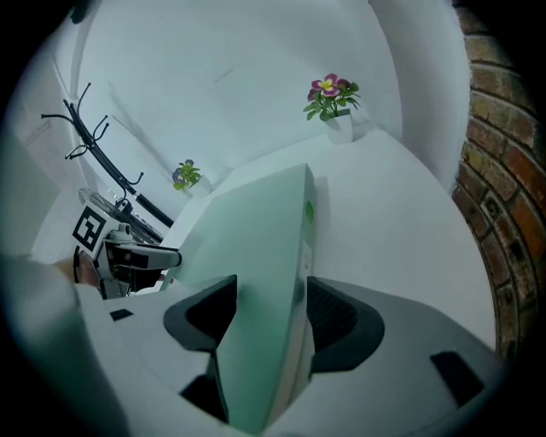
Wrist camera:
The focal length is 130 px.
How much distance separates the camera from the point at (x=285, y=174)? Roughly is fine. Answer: Approx. 15 cm
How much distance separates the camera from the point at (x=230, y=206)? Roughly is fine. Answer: Approx. 16 cm
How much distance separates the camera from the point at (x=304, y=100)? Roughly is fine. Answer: Approx. 29 cm
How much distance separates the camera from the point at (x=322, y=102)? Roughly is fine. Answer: Approx. 20 cm
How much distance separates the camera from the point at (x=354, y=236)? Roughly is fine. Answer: Approx. 13 cm
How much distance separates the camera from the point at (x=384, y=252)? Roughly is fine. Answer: Approx. 11 cm
